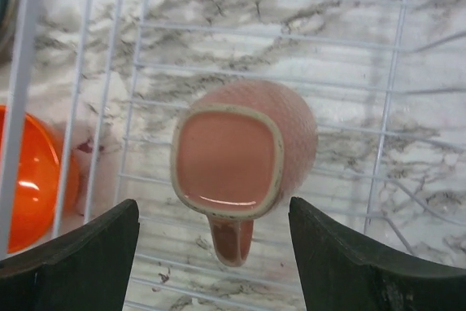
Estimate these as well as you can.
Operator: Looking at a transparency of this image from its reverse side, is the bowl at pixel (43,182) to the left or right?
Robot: Right.
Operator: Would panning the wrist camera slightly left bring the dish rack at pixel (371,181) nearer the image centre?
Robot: No.
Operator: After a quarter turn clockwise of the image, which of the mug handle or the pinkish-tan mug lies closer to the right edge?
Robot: The pinkish-tan mug.
